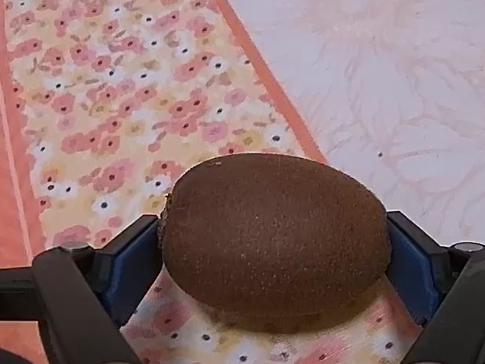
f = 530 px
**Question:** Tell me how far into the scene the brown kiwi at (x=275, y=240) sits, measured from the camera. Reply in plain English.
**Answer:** That's 12.9 cm.

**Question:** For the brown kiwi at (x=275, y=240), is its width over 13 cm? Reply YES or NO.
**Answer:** NO

